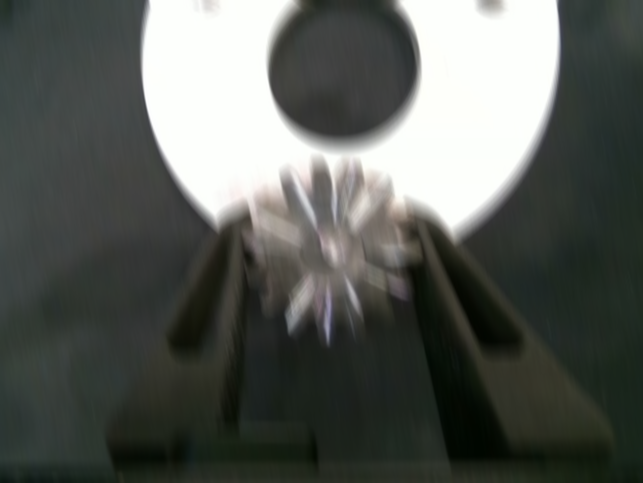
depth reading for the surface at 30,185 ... 15.7cm
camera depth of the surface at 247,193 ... 14.9cm
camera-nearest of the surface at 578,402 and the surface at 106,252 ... the surface at 578,402
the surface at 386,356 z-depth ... 16.8cm
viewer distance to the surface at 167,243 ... 16.1cm
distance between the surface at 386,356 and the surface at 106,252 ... 11.5cm
